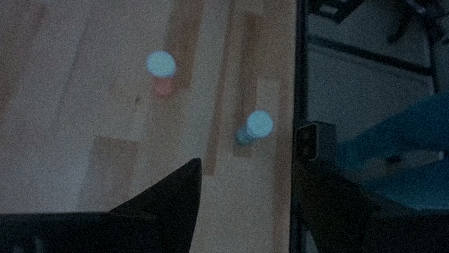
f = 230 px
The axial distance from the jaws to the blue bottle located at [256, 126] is 116 mm.
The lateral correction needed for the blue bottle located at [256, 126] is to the right.
